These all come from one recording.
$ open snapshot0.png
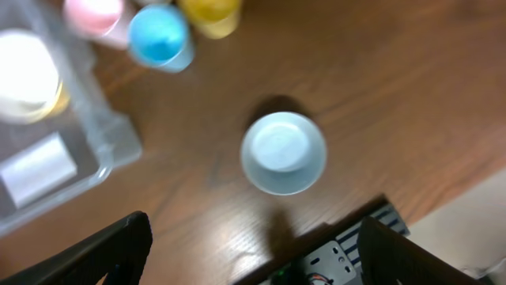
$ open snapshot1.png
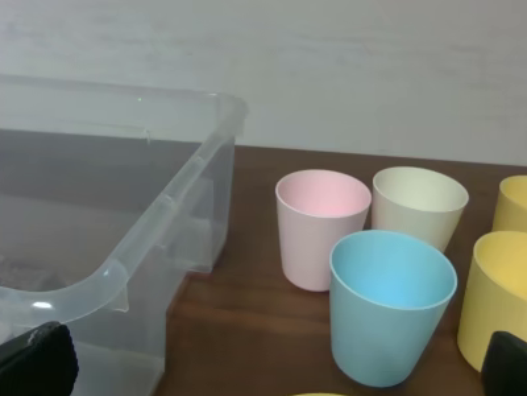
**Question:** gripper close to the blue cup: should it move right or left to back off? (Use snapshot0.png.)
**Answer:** Right.

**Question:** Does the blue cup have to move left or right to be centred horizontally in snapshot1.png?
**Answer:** Left.

